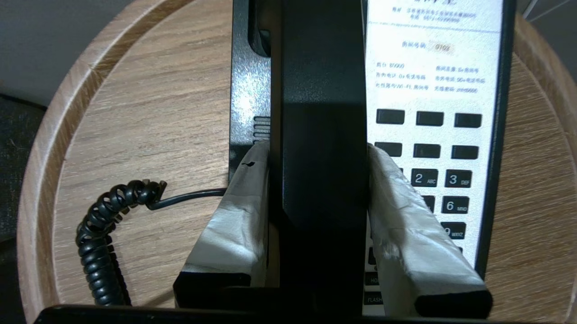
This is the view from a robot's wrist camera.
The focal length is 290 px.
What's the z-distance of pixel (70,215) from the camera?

roughly 195 mm

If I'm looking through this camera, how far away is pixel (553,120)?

roughly 218 mm

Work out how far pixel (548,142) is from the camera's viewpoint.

roughly 220 mm

